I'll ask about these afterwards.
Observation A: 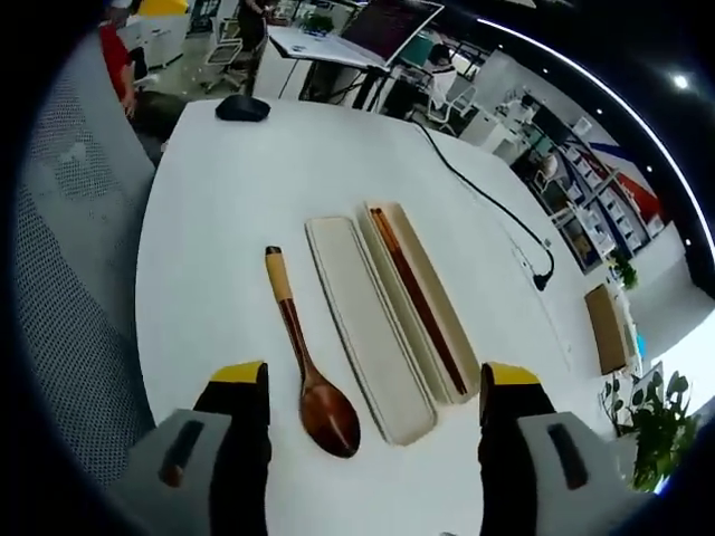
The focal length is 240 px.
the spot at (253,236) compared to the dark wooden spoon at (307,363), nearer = dark wooden spoon at (307,363)
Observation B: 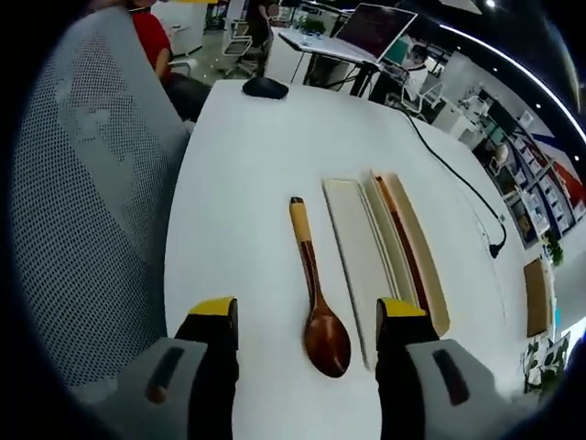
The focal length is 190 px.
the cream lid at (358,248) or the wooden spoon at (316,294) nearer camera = wooden spoon
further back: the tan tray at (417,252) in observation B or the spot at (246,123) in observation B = spot at (246,123) in observation B
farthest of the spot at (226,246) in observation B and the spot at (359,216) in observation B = spot at (359,216) in observation B
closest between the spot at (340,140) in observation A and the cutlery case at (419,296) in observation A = cutlery case at (419,296) in observation A
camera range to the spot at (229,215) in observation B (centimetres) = 19.0
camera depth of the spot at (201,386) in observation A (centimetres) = 12.2
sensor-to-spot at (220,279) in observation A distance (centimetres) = 17.3
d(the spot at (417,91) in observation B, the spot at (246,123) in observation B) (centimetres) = 238.6
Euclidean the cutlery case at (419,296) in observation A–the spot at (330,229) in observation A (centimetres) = 11.9
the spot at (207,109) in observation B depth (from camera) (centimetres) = 28.6
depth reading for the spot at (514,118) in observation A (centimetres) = 332.8
